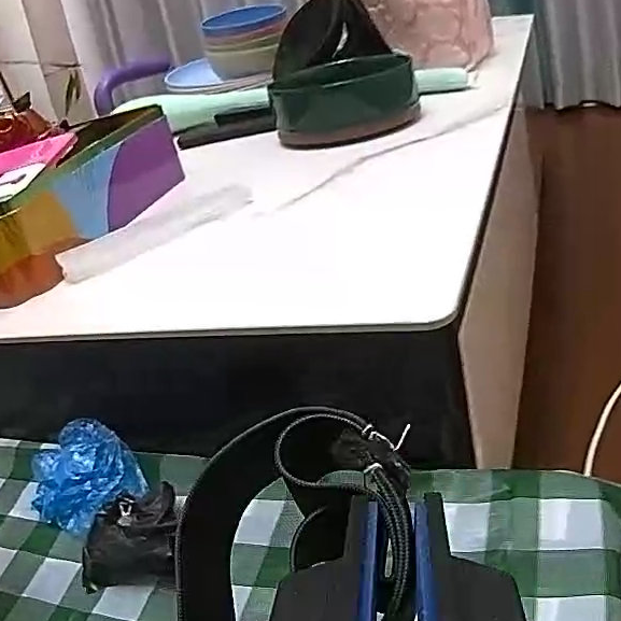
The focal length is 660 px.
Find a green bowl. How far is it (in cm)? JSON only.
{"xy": [349, 100], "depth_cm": 55.5}
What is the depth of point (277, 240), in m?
0.414
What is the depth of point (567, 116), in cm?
194.0
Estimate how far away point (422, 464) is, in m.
0.363
